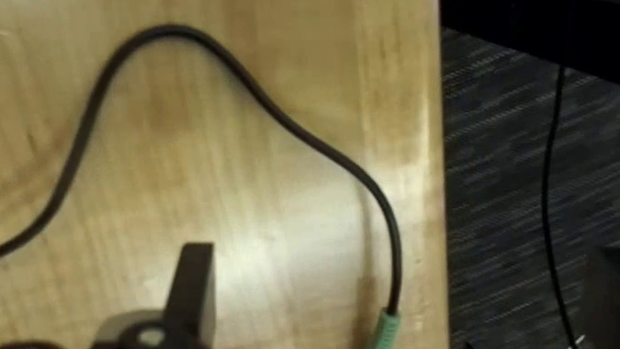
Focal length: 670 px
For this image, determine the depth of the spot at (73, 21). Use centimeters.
16.3cm

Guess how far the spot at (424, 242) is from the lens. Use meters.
0.210m

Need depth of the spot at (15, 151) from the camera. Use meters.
0.170m

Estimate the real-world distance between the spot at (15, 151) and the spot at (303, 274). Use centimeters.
8.8cm

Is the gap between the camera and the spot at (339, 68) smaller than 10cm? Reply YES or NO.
NO

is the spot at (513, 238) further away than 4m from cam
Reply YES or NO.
NO

